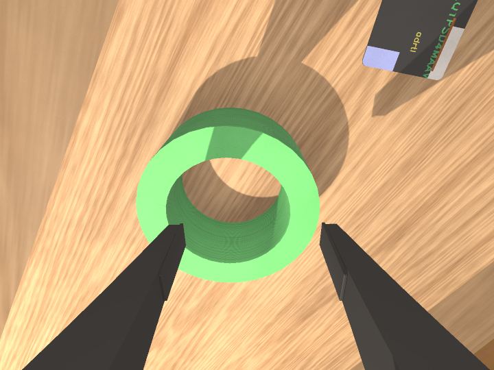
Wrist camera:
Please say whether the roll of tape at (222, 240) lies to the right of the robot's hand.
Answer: no
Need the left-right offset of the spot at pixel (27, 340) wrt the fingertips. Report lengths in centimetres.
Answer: 23.8 centimetres to the left
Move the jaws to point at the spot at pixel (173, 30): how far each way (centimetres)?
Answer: 4.8 centimetres to the left, then 9.6 centimetres up
